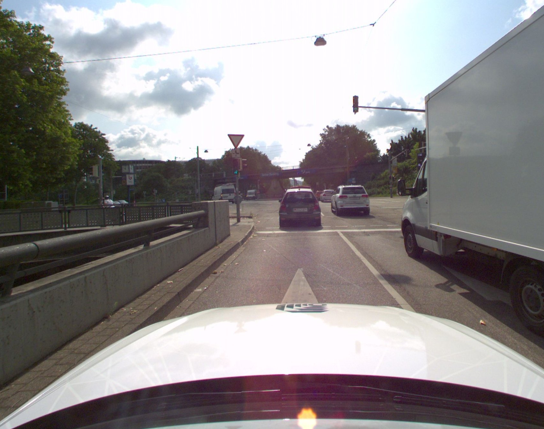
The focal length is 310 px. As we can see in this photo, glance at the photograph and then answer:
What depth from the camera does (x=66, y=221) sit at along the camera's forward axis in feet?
39.5

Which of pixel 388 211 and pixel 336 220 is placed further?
pixel 388 211

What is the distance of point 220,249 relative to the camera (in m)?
7.16

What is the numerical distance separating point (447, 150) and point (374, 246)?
383cm

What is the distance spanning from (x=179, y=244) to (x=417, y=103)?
505 cm

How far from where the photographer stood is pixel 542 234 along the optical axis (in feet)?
8.70

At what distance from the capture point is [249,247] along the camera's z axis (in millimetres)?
8205

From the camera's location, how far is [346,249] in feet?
24.7

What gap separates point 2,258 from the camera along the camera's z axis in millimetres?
10068

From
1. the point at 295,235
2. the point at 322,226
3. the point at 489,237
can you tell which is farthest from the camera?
the point at 322,226

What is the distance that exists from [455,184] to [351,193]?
530 inches

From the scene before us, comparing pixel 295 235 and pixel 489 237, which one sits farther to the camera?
pixel 295 235

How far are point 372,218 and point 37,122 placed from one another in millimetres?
24163

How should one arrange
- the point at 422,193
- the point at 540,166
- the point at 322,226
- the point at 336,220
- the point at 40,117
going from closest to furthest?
the point at 540,166
the point at 422,193
the point at 322,226
the point at 336,220
the point at 40,117

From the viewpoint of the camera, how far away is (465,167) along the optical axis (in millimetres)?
3889

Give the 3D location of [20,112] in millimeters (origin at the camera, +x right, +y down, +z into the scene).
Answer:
(-17693, -7198, 23095)

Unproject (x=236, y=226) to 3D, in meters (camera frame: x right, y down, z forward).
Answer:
(-1.12, 0.38, 10.52)

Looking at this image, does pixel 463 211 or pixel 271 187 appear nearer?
pixel 463 211

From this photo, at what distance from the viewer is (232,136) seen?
1640 centimetres

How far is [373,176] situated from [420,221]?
53.8 m

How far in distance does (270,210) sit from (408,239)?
16.5m

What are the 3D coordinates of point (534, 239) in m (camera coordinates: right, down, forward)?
(2.47, 0.24, 2.76)

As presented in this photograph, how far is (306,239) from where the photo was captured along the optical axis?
29.7 feet
